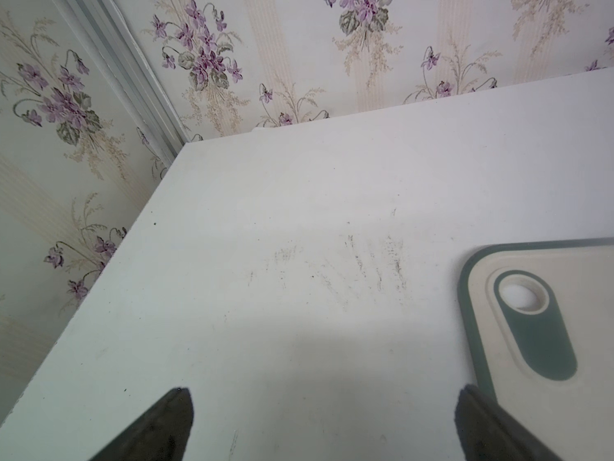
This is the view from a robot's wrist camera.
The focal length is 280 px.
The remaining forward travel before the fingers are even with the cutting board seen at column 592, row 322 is 0.060 m.
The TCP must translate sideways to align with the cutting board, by 0.154 m right.
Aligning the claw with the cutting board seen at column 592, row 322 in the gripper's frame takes 0.154 m right and 0.022 m down.
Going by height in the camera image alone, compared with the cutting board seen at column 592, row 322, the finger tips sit lower.
